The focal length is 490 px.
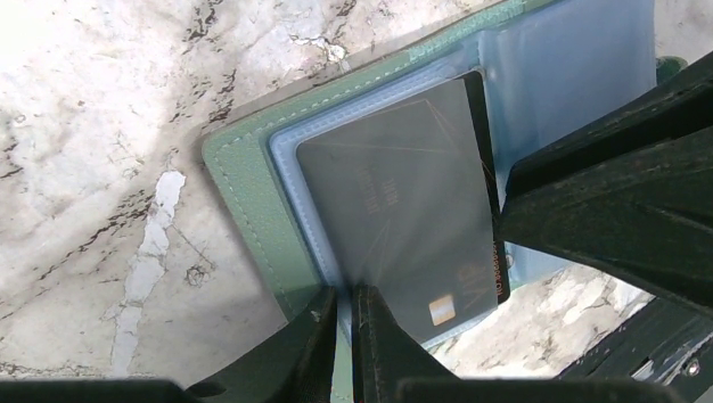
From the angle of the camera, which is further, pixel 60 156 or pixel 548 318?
pixel 548 318

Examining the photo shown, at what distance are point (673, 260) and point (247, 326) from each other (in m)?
0.119

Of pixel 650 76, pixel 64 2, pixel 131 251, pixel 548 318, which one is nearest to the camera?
pixel 64 2

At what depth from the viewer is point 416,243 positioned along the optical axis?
0.151 m

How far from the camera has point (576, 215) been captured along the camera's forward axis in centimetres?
12.8

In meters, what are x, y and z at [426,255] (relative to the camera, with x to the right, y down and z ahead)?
(0.022, 0.017, 0.154)

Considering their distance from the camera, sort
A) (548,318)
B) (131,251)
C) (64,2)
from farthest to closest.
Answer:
1. (548,318)
2. (131,251)
3. (64,2)

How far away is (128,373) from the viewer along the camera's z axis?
0.132m

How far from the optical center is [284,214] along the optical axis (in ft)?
0.435

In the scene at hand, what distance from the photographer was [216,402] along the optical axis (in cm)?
6.3

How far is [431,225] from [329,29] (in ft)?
0.208

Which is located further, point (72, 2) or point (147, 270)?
point (147, 270)

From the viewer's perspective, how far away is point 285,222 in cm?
13.4

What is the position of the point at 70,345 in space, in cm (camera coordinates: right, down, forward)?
(-7.2, 3.6, 12.3)

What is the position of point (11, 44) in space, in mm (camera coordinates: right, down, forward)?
(-67, -30, 100)

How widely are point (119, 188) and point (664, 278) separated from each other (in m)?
0.140

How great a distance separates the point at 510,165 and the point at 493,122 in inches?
0.64

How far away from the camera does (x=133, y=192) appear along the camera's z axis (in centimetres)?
11.8

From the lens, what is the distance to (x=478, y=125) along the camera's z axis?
0.486 feet

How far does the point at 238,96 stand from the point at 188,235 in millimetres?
38

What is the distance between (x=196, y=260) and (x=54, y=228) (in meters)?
0.033

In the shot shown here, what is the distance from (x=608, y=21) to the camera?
0.160m
